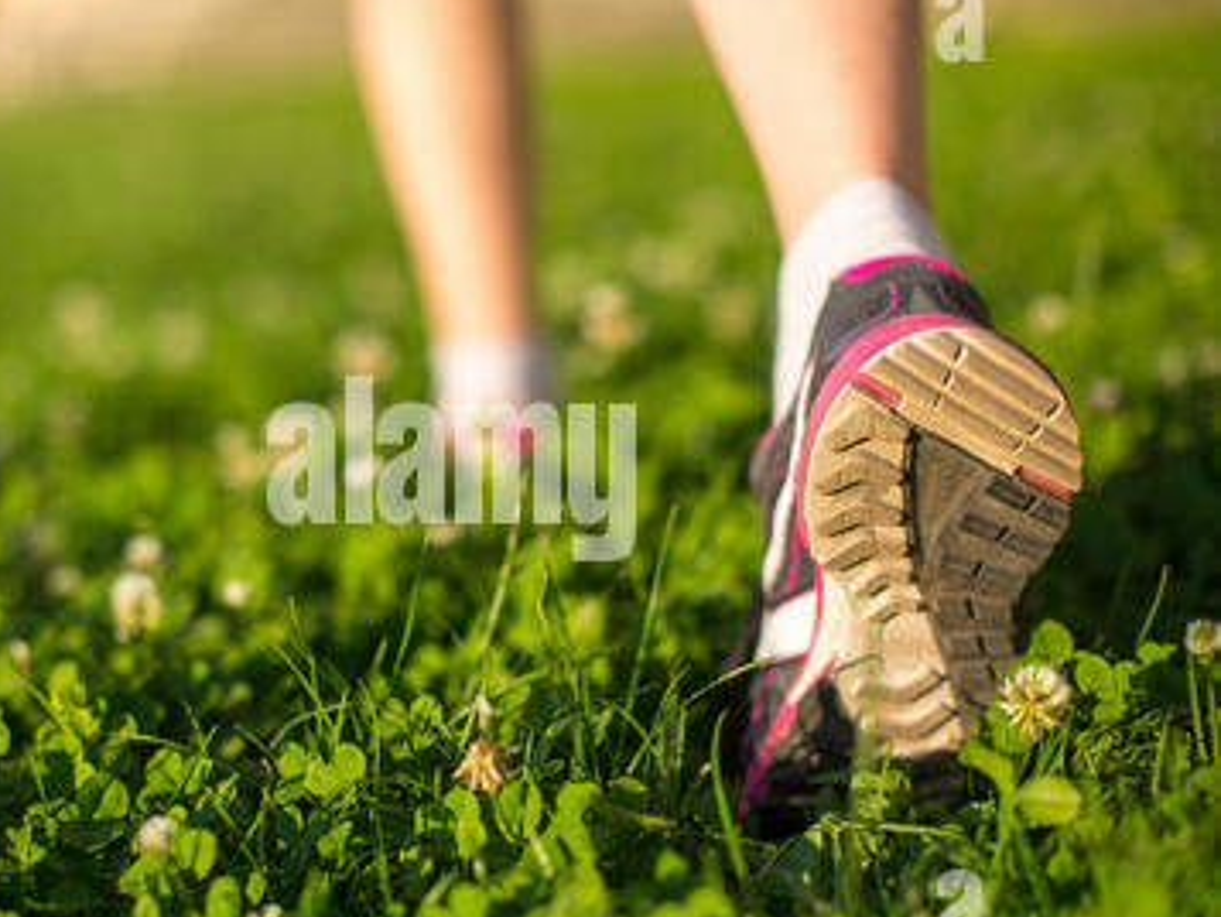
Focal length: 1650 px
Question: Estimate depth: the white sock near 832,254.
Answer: roughly 532mm

